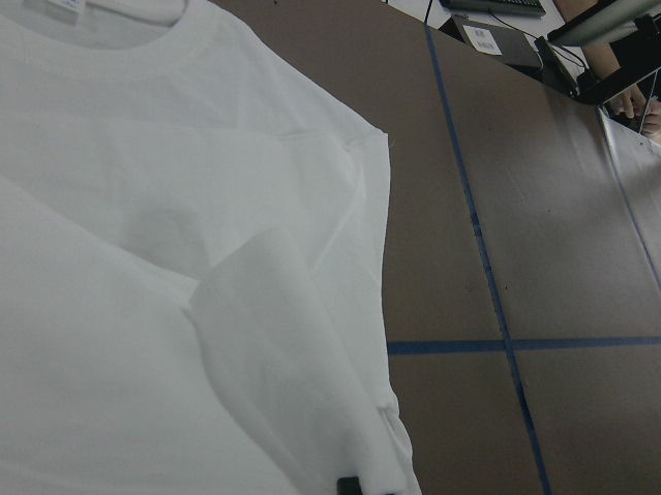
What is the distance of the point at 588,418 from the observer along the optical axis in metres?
0.470

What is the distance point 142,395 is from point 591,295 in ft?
1.698

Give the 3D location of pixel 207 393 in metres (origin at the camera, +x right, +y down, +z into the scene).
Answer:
(-0.066, 0.078, 0.257)

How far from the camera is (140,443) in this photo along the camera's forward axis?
23.6 centimetres

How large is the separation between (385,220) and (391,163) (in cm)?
6.5

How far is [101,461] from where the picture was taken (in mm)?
226

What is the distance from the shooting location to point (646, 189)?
2.680 ft

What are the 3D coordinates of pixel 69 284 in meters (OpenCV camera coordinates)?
(-0.132, 0.019, 0.244)

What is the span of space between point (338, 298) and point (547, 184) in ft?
1.301

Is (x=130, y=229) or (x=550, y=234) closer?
(x=130, y=229)

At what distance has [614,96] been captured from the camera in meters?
0.901

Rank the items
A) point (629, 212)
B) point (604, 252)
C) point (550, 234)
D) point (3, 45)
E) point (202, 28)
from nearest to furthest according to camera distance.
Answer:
1. point (3, 45)
2. point (202, 28)
3. point (550, 234)
4. point (604, 252)
5. point (629, 212)

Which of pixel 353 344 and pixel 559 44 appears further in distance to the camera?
pixel 559 44

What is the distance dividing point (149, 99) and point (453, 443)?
1.074 ft

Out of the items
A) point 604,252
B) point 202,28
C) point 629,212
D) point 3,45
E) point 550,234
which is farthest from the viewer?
point 629,212

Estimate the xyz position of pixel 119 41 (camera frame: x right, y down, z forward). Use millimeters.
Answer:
(-143, -140, 326)

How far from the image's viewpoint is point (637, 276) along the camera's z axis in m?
0.664

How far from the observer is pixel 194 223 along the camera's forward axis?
306 mm

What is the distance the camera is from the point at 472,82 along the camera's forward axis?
60.0 centimetres

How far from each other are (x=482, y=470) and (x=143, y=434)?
25.6cm

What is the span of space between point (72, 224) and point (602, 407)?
0.509 metres

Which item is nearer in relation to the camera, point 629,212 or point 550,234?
point 550,234

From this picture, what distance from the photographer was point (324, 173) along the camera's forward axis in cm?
39.0
